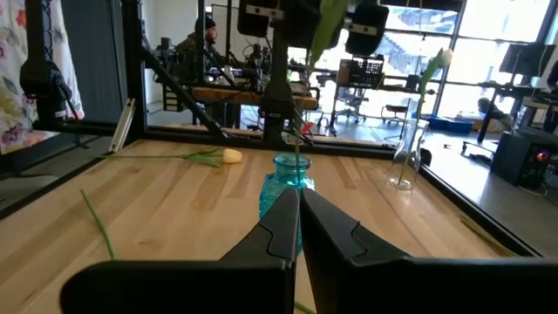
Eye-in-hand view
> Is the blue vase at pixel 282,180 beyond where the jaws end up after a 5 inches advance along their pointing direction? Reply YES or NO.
YES
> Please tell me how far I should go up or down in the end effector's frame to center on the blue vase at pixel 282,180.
down by 3.7 inches
